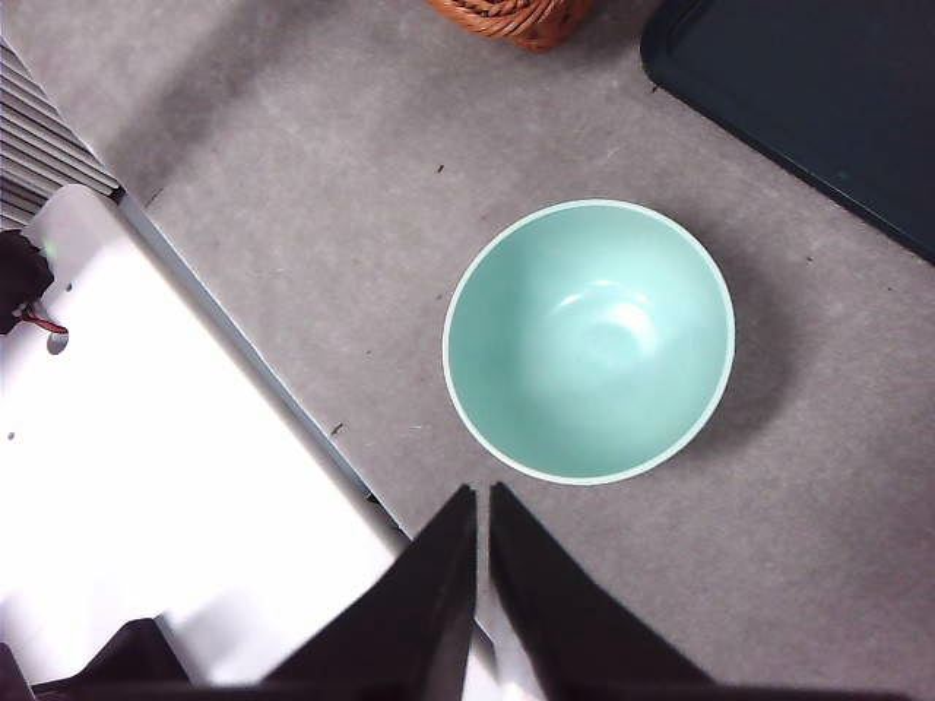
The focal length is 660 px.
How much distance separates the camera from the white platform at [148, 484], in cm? Approx. 39.2 centimetres
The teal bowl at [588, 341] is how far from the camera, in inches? Approx. 12.6 inches
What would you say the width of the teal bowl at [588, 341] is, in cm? Approx. 11.8 centimetres
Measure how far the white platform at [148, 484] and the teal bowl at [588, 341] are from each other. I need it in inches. Approx. 10.7 inches
